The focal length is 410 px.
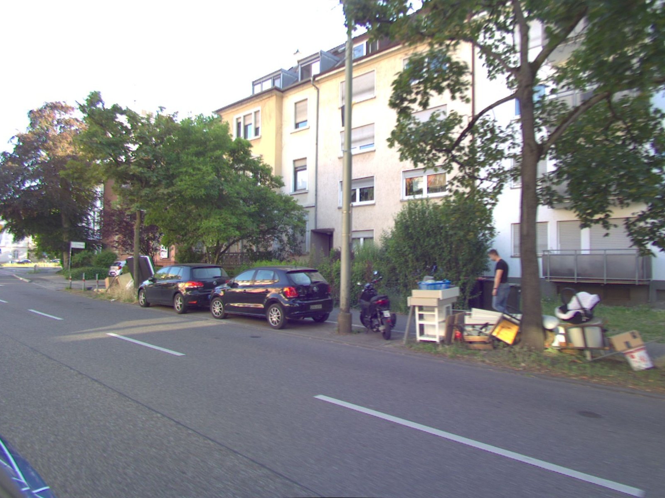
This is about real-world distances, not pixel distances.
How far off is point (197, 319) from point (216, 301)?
2.96 ft

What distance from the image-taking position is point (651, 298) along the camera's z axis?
542 inches

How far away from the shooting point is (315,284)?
10.1 m

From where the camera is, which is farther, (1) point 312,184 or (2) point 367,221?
(1) point 312,184

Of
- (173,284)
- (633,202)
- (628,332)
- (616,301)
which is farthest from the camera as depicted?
(616,301)

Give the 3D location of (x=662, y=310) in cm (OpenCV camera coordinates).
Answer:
(1047, 189, 1308)

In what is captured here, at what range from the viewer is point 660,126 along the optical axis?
25.1 ft

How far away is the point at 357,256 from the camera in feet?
62.9

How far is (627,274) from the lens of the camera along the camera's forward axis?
13.1 metres

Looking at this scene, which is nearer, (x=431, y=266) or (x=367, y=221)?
(x=431, y=266)

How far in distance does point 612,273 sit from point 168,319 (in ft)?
45.5

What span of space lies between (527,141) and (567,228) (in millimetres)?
10446

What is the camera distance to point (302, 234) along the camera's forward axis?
21.3 metres

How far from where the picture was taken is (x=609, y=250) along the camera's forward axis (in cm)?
1466

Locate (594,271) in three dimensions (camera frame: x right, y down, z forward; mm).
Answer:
(8724, 723, 13735)

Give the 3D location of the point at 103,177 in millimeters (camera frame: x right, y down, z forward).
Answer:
(-8615, -2620, 15664)

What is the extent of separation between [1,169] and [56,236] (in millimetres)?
10532

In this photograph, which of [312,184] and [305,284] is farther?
[312,184]

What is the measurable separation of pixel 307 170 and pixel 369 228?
582 cm

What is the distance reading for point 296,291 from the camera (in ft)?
31.5

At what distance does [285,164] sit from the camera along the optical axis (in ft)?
85.6

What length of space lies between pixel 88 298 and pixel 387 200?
14.4 metres

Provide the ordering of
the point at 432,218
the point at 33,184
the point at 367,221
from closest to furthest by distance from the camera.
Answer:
the point at 432,218
the point at 367,221
the point at 33,184
